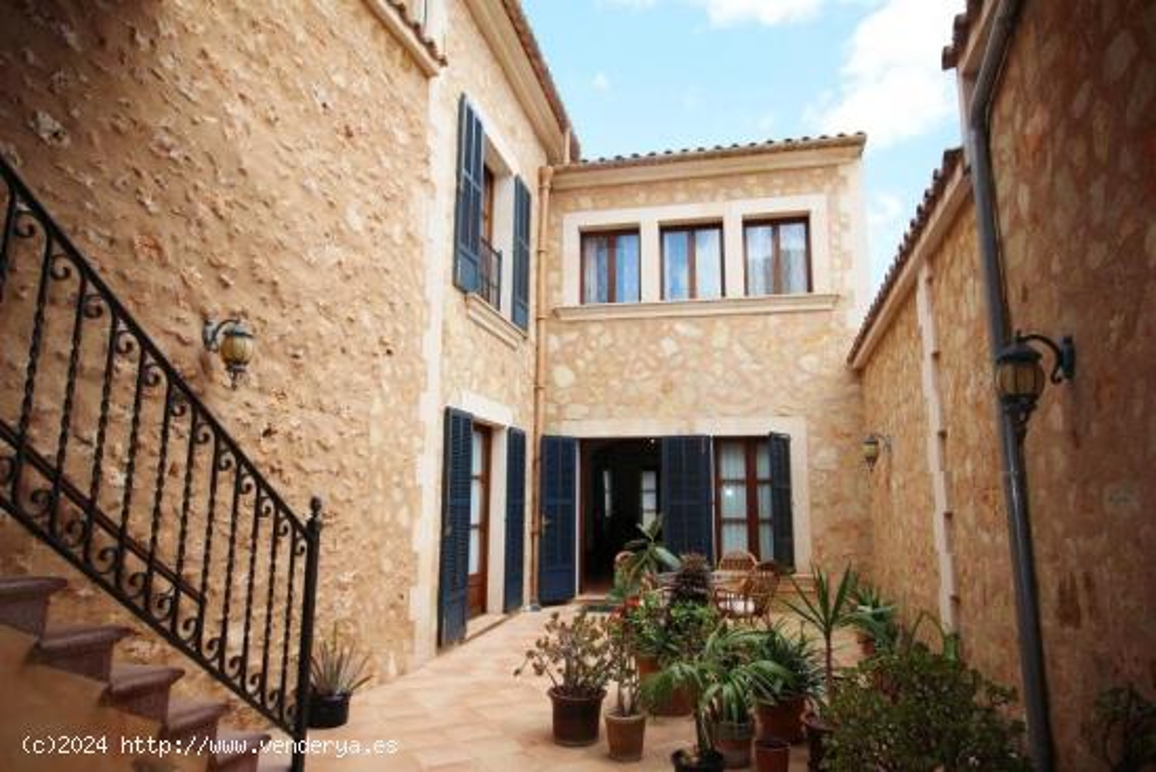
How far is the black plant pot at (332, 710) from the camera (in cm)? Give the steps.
Opposite edges: (308, 709), (349, 709)
Real size ≈ 22.6 cm
Apparent size = 349 − 308 = 41 px
Focal length ≈ 710 px
Distance = focal length × real size / apparent size = 710 × 22.6 / 41 = 391.4 cm
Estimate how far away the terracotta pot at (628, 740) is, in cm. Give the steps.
Opposite edges: (625, 715), (625, 762)
Real size ≈ 23.0 cm
Apparent size = 762 − 715 = 47 px
Distance = focal length × real size / apparent size = 710 × 23.0 / 47 = 347.4 cm
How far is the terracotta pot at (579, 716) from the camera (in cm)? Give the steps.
Opposite edges: (575, 690), (575, 746)
Real size ≈ 29.3 cm
Apparent size = 746 − 690 = 56 px
Distance = focal length × real size / apparent size = 710 × 29.3 / 56 = 371.5 cm
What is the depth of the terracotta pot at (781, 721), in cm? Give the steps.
Opposite edges: (757, 710), (804, 710)
Real size ≈ 23.6 cm
Apparent size = 804 − 757 = 47 px
Distance = focal length × real size / apparent size = 710 × 23.6 / 47 = 356.5 cm
